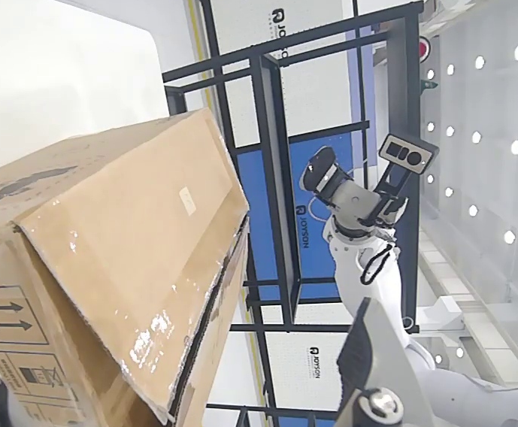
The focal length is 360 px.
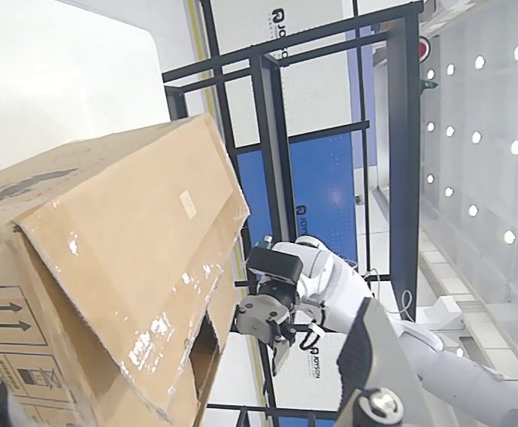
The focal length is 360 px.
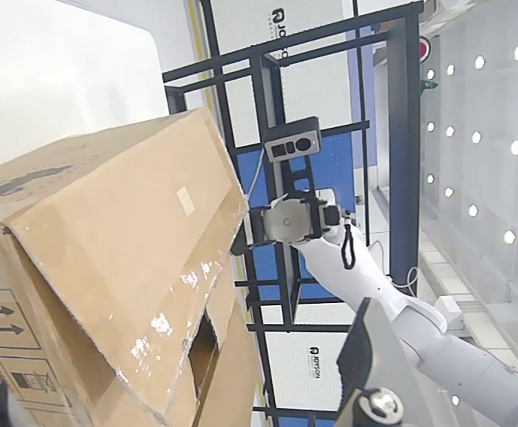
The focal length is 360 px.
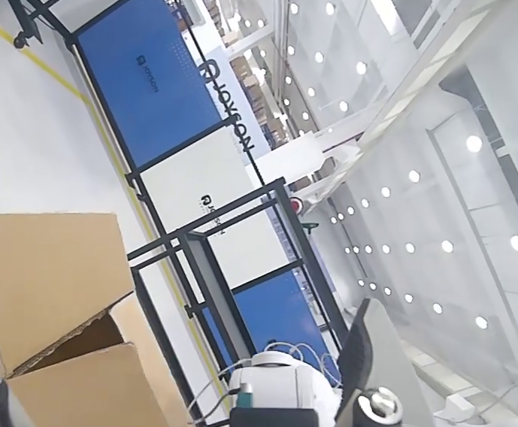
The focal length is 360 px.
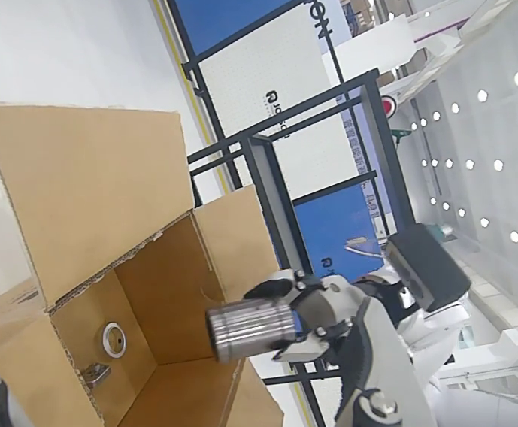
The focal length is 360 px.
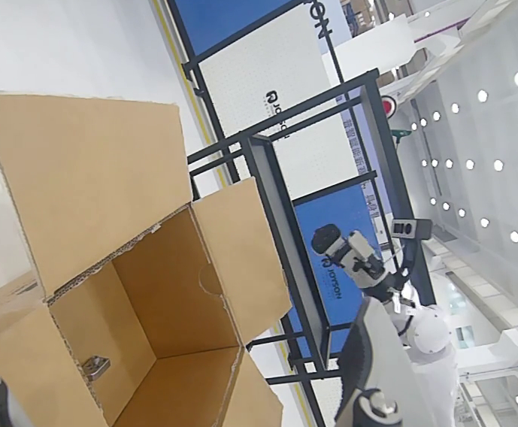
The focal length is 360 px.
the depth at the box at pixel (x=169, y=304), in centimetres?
51.1 centimeters
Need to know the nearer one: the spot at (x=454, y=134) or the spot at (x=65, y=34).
the spot at (x=65, y=34)
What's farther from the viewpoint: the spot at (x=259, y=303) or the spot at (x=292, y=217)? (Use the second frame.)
the spot at (x=292, y=217)
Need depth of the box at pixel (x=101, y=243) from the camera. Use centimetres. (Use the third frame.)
15.2 centimeters
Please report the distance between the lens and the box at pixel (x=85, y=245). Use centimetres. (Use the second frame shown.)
14.1 centimeters
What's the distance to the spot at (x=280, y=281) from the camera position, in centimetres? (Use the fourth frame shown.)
316.5 centimeters
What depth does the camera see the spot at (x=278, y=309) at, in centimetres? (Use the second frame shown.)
51.3 centimeters
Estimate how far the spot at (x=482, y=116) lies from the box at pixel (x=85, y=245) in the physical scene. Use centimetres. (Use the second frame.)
628.2 centimeters
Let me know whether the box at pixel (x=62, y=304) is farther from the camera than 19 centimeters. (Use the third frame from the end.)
yes
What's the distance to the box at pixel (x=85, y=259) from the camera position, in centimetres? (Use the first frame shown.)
13.4 centimeters
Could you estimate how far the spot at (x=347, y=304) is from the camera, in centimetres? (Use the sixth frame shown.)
320.1 centimeters
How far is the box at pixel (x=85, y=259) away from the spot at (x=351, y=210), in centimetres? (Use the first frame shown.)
43.7 centimeters
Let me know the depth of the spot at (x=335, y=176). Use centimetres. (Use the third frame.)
306.0 centimeters
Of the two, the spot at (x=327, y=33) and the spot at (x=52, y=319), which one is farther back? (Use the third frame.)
the spot at (x=327, y=33)
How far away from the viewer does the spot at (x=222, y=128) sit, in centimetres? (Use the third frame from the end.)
338.5 centimeters
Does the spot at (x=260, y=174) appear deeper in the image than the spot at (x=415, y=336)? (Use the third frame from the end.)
no
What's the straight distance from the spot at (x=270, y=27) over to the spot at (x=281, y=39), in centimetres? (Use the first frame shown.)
222.7 centimeters
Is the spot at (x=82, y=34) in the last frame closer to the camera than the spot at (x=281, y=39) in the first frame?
no
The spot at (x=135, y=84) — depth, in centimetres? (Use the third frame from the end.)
354.3 centimeters
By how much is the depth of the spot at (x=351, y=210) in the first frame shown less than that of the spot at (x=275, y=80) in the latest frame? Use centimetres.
262.3 centimeters
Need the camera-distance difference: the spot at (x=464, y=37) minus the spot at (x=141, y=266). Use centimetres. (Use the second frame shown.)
524.9 centimeters
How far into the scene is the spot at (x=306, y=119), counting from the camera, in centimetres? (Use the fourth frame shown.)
597.3 centimeters
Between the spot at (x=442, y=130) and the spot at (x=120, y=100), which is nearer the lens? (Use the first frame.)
the spot at (x=120, y=100)
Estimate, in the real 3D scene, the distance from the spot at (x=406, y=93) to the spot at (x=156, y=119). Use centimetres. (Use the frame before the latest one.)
587.6 centimeters
